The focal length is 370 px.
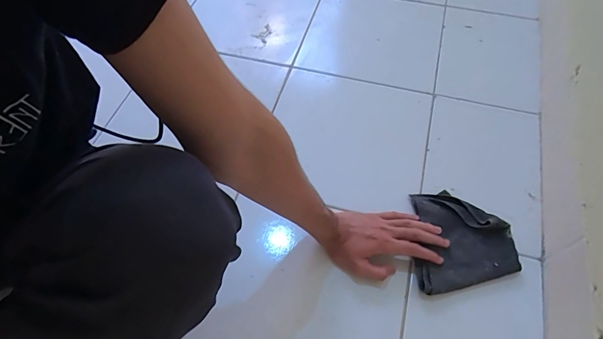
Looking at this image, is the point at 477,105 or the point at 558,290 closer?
the point at 558,290

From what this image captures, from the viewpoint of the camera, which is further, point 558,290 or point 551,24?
point 551,24

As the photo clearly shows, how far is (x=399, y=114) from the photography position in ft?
2.334

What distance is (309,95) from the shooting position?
77.5 centimetres

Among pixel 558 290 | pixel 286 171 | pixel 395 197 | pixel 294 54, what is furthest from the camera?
pixel 294 54

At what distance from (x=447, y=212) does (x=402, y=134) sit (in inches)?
7.18

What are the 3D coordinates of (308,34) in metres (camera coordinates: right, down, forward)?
(0.016, -0.315, 0.857)

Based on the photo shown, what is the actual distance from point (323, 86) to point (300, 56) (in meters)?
0.094

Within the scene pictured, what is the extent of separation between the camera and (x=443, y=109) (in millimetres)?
710

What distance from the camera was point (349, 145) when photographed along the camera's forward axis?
745 mm

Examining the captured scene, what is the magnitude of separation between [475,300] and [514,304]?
0.171 feet

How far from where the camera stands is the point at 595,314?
41.2 cm

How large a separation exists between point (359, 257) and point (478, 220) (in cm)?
20.3

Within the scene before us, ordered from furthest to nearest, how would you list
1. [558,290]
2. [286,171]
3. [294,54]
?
[294,54], [558,290], [286,171]

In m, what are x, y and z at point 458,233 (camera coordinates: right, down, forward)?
(0.241, 0.098, 0.566)

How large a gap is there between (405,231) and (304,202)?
0.192m

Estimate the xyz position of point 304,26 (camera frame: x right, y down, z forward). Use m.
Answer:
(0.006, -0.336, 0.867)

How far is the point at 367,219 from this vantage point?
55.8cm

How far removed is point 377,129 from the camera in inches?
28.30

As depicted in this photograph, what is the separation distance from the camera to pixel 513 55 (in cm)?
83.8

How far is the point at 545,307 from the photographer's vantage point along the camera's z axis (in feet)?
1.692

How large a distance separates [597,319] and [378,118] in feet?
1.467

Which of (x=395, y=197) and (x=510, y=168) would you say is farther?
(x=395, y=197)
